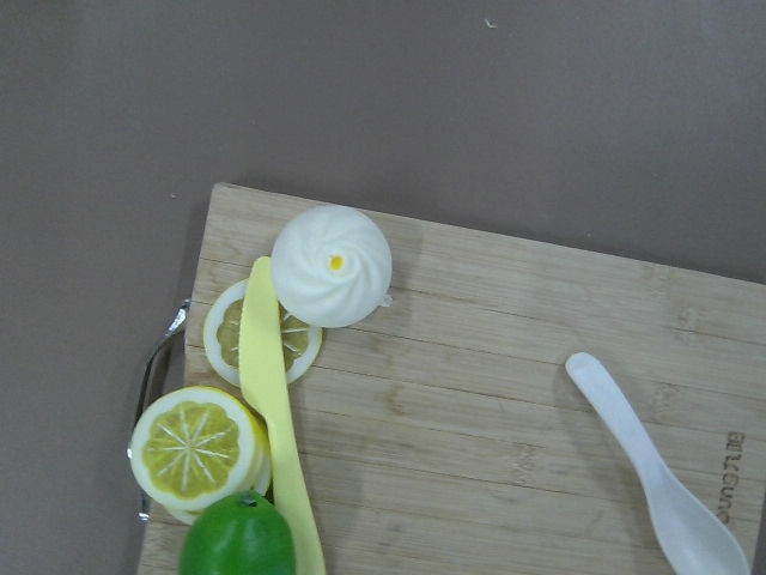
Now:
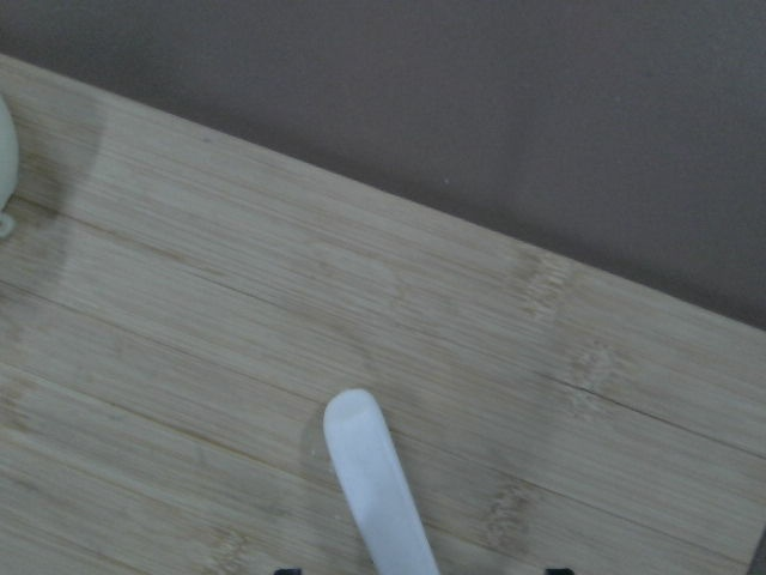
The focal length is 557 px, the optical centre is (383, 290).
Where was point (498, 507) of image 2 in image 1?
[656, 400]
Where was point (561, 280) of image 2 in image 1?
[666, 277]
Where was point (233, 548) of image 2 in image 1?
[526, 454]
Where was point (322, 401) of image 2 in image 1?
[559, 363]
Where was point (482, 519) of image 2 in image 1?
[650, 408]
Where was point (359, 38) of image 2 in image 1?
[534, 167]
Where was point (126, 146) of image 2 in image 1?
[435, 246]
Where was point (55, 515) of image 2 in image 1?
[426, 459]
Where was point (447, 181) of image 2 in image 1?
[593, 235]
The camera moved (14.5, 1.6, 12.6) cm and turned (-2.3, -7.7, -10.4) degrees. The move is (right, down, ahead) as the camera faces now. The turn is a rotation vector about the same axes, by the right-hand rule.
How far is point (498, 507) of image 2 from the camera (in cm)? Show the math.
Match in image 1: (656, 400)
Lens distortion: small
Without the rotation = (656, 400) rotated by (2.3, 7.7, 10.4) degrees = (728, 442)
Disparity in x = 728 − 498 = 230 px
Pixels from centre = 728 − 383 = 345 px
Depth = (focal length × move right − pixels from centre × move ahead) / disparity = (557 × 14.5 − 345 × 12.6) / 230 = (8076.5 − 4347) / 230 = 3729.5 / 230 = 16.2 cm
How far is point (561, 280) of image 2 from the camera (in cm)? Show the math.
Match in image 1: (666, 277)
Lens distortion: small
Without the rotation = (666, 277) rotated by (2.3, 7.7, 10.4) degrees = (767, 315)
Disparity in x = 767 − 561 = 206 px
Pixels from centre = 767 − 383 = 384 px
Depth = (focal length × move right − pixels from centre × move ahead) / disparity = (557 × 14.5 − 384 × 12.6) / 206 = (8076.5 − 4838.4) / 206 = 3238.1 / 206 = 15.7 cm
